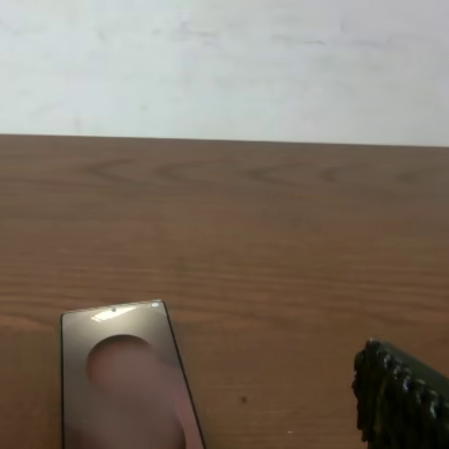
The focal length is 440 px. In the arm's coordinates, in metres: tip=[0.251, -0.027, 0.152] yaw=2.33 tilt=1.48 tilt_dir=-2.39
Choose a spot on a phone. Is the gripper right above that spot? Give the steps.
Phone: pixel (129, 414)
Where the gripper would land: below the image
Gap right in the image ~ -0.016 m
Gap up in the image ~ 0.096 m
Image right, in the arm's axes = (cos(yaw), sin(yaw)) = (cos(2.33), sin(2.33)) = (-0.688, 0.725)
Image up, in the arm's axes = (-sin(yaw), cos(yaw)) = (-0.725, -0.688)
Move = gap right * image right + gap up * image up = -0.016 * (-0.688, 0.725) + 0.096 * (-0.725, -0.688) = (-0.059, -0.078) m
Goal = tip + move = (0.251, -0.027) + (-0.059, -0.078) = (0.192, -0.105) m
Length of the move = sqrt((-0.059)**2 + (-0.078)**2) = 0.098 m
Lined up (within 0.02 m)? 0.098 >= 0.02, so no
